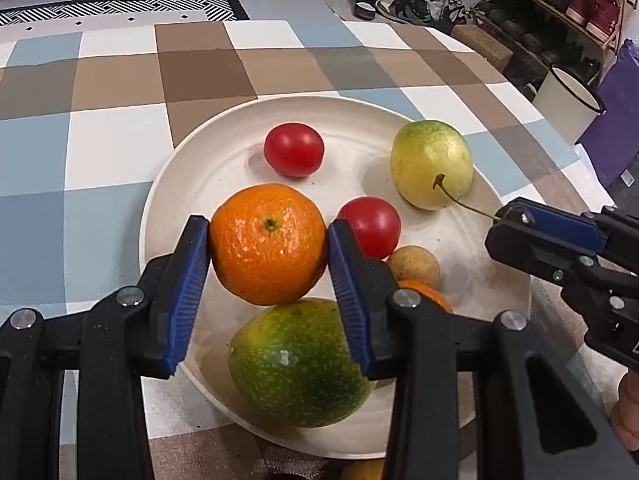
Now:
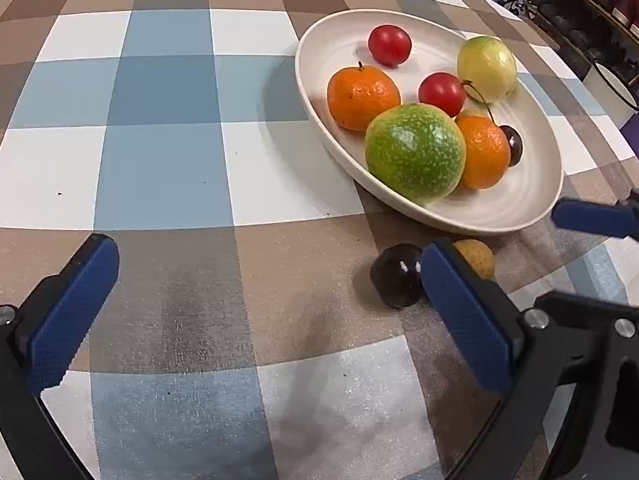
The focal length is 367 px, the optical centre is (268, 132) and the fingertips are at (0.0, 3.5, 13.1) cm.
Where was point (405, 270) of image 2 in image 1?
out of view
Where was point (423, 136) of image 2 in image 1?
[313, 358]
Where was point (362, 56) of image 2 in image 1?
[259, 167]
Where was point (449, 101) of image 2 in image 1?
[376, 238]
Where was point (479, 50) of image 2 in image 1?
[419, 149]
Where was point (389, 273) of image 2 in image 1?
out of view
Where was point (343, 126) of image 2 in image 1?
[226, 284]
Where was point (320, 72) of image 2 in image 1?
[197, 203]
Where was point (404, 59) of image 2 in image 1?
[316, 168]
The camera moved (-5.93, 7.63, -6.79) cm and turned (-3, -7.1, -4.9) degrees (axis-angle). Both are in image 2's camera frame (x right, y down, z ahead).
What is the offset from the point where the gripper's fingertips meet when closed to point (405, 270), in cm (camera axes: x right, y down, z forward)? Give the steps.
In image 1: out of view, so can't triangulate
Depth ≈ 15.6 cm
Right of the camera ≈ 6.5 cm
Down from the camera ≈ 6.5 cm
From the fingertips = (right, down, depth) − fingertips = (6.5, 6.5, 15.6) − (0.0, 3.5, 13.1) = (6.5, 3.0, 2.5) cm
Is that point where the fingertips would close? no
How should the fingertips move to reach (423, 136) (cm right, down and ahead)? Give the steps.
In image 1: (313, 358)
Lens distortion: too large to triangulate
Depth ≈ 17.4 cm
Right of the camera ≈ 7.8 cm
Down from the camera ≈ 0.2 cm
From the fingertips = (right, down, depth) − fingertips = (7.8, 0.2, 17.4) − (0.0, 3.5, 13.1) = (7.8, -3.3, 4.3) cm
Is that point where the fingertips would close? no
